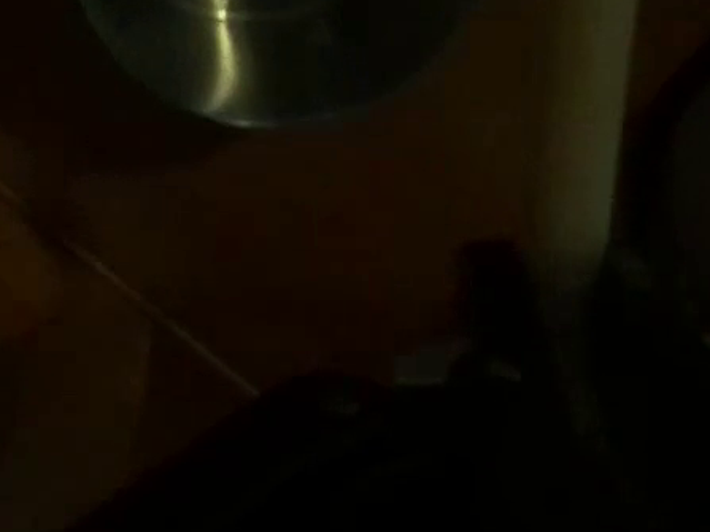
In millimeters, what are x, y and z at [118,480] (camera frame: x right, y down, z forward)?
(-61, 55, 307)

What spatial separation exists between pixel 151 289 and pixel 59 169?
5.4 centimetres

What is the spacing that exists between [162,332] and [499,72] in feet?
0.452

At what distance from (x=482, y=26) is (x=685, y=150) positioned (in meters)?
0.061

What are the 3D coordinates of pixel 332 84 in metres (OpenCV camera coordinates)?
(-0.005, -0.040, 0.253)

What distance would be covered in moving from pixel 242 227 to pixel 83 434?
0.076 metres

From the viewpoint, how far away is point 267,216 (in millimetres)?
339

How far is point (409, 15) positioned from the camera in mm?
256

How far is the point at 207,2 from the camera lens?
0.257 m

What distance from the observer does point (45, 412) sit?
0.983ft

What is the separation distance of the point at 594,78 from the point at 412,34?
0.119 m

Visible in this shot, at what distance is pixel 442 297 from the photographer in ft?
1.187

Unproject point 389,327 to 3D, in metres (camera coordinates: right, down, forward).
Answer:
(0.011, 0.019, 0.372)

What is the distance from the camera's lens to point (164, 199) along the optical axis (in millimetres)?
334

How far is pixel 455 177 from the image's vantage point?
0.328 m

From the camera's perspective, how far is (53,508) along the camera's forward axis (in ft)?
0.928

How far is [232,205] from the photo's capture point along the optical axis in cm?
33.6
